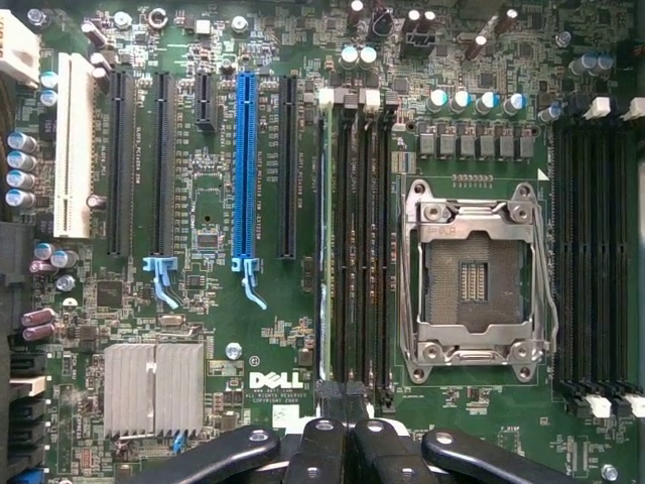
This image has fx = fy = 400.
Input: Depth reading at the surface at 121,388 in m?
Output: 0.189 m
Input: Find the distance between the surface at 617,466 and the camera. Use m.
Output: 0.210 m
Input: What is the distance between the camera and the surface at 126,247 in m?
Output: 0.193 m
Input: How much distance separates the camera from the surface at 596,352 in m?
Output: 0.207 m
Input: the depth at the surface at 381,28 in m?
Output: 0.193 m
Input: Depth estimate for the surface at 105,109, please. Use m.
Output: 0.200 m
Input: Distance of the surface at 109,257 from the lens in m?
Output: 0.198 m
